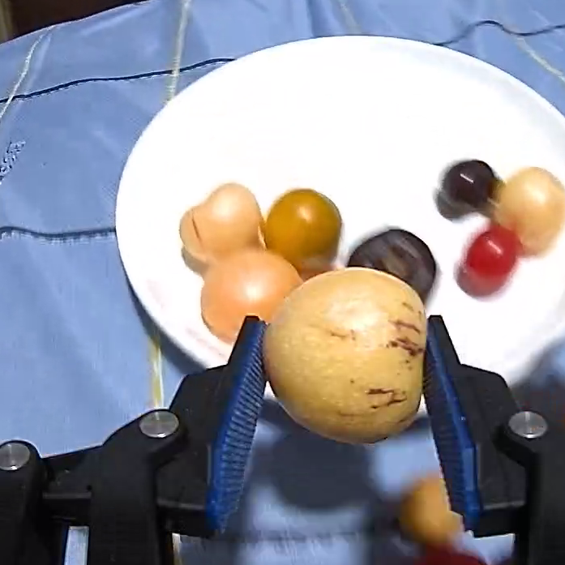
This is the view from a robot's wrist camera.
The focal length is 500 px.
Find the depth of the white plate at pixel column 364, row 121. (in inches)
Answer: 12.5 in
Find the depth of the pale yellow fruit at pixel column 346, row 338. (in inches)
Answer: 4.0 in
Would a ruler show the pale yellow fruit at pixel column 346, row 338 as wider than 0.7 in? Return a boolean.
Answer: True
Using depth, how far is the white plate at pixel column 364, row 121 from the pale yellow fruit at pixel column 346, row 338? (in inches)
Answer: 9.2 in
